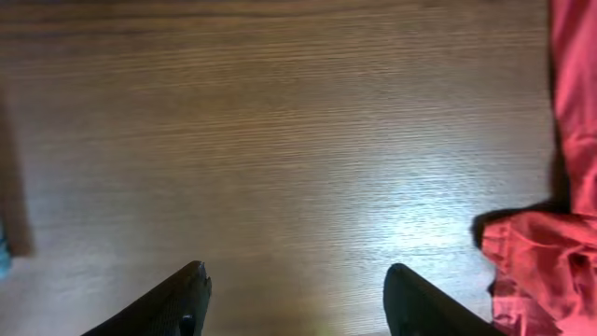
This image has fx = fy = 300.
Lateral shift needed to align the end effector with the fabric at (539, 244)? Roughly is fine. Roughly 19 cm to the right for the fabric at (539, 244).
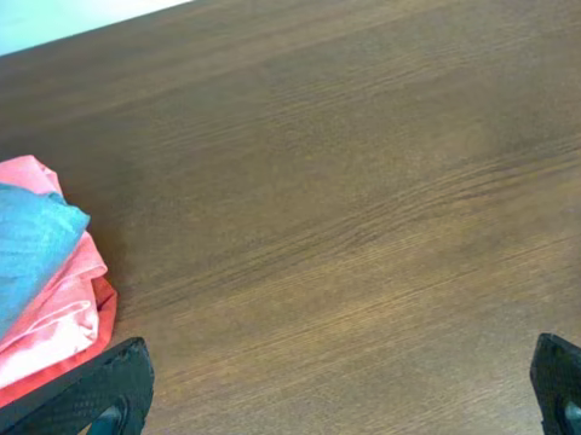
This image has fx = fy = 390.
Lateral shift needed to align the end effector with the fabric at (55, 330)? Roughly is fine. Roughly 25 cm to the left for the fabric at (55, 330).
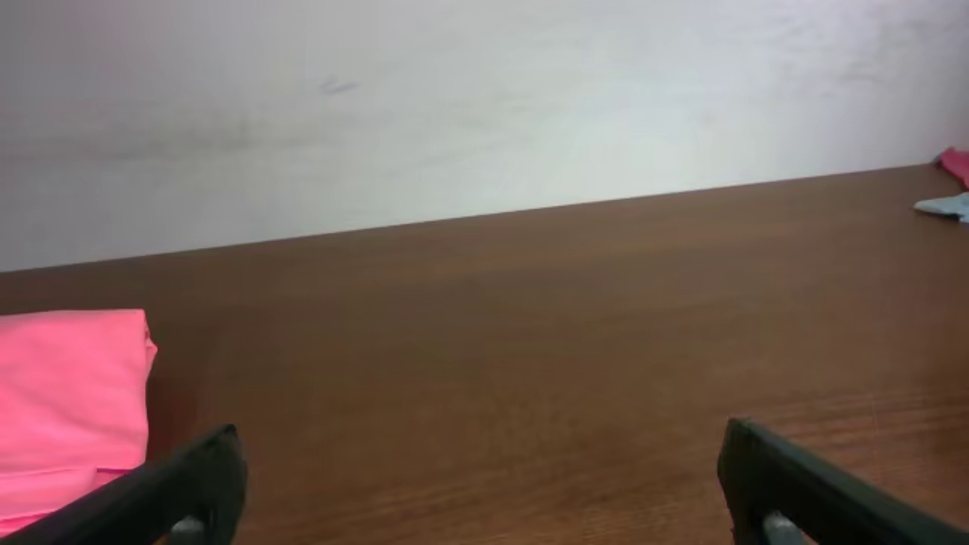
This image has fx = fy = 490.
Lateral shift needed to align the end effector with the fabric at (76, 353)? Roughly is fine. Roughly 27 cm to the left for the fabric at (76, 353).
